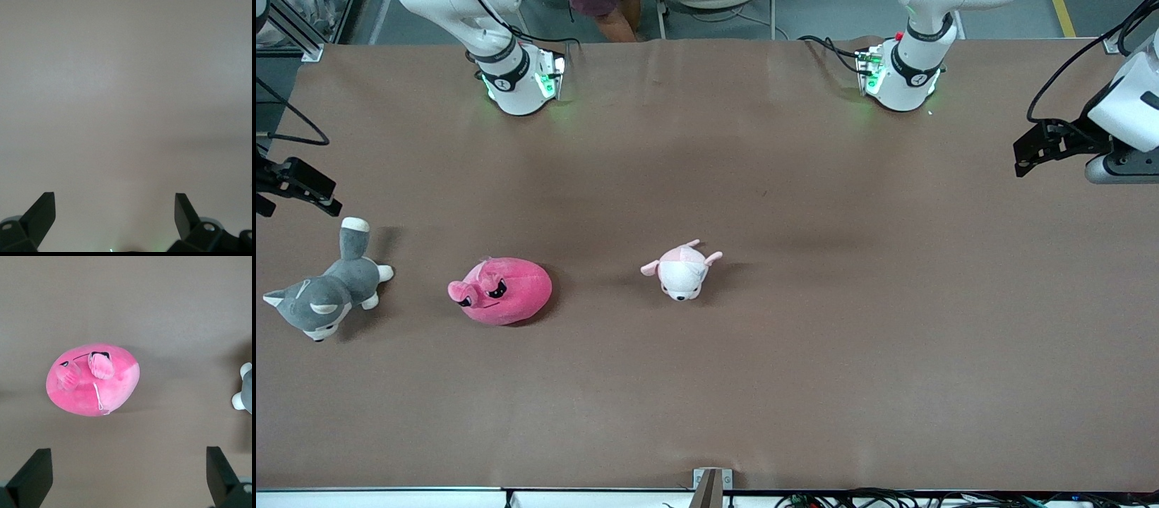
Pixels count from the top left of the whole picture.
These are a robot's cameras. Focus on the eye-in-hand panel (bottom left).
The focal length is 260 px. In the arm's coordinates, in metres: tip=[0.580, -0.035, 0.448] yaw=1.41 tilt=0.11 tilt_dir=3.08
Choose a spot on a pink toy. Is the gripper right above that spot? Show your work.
Pink toy: pixel (93, 379)
Spot straight below the gripper: (142, 381)
Gap right in the picture ≈ -0.082 m
Gap up in the picture ≈ 0.021 m
Picture right, in the arm's axes = (cos(yaw), sin(yaw)) = (cos(1.41), sin(1.41)) = (0.160, 0.987)
Picture up, in the arm's axes = (-sin(yaw), cos(yaw)) = (-0.987, 0.160)
Move = gap right * picture right + gap up * picture up = -0.082 * (0.160, 0.987) + 0.021 * (-0.987, 0.160) = (-0.034, -0.078) m
Goal = tip + move = (0.580, -0.035) + (-0.034, -0.078) = (0.546, -0.113) m
Distance to move = sqrt((-0.034)^2 + (-0.078)^2) = 0.085 m
Lined up (within 0.02 m)? 0.085 >= 0.02, so no
